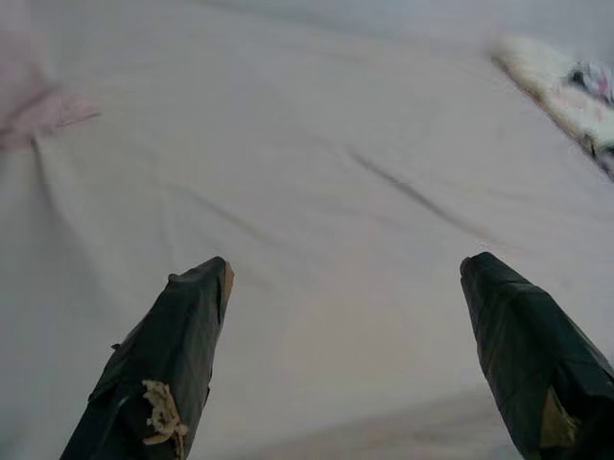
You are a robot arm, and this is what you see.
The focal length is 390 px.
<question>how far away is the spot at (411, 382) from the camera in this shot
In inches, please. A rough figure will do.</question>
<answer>Around 16 inches.</answer>
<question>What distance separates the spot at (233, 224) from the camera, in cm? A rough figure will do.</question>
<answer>Around 46 centimetres.</answer>
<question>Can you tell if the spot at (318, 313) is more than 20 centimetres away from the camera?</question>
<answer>Yes.</answer>
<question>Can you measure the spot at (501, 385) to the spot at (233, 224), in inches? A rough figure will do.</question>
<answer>Around 16 inches.</answer>
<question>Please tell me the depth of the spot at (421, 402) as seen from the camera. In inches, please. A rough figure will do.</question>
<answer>Around 16 inches.</answer>
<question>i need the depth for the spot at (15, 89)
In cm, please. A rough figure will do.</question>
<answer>Around 42 centimetres.</answer>
